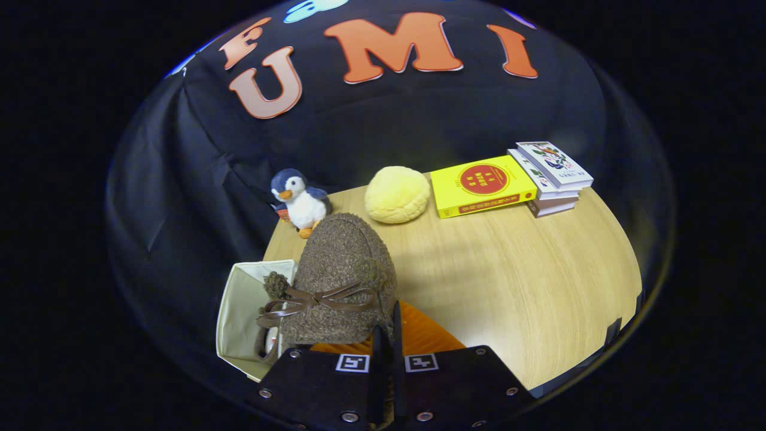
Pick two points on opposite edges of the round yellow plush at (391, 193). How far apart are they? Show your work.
Real size ≈ 15.9 cm
Opposite edges: (368, 185), (426, 207)
Size in pixels = sqrt((426 - 368)^2 + (207 - 185)^2) = 62 px
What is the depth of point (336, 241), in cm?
15.2
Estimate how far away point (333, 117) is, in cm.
54.2
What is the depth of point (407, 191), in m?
0.449
